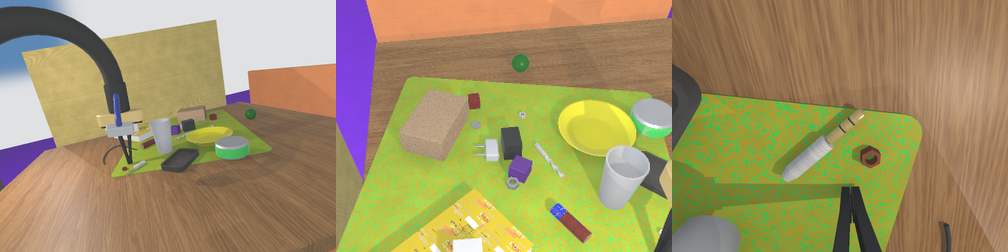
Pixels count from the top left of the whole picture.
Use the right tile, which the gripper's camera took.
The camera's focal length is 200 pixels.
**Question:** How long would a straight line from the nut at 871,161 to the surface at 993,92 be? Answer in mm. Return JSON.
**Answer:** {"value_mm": 94}

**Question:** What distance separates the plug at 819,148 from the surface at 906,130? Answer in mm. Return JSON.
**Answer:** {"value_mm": 61}

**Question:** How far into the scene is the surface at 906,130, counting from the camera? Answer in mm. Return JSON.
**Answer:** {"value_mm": 140}

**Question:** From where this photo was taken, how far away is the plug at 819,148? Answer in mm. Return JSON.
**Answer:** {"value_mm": 128}

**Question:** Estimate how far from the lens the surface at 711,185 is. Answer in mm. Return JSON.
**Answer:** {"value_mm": 144}

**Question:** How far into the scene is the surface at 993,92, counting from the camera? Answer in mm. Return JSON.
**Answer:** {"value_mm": 136}

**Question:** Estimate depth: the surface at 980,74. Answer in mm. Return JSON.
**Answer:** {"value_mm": 131}

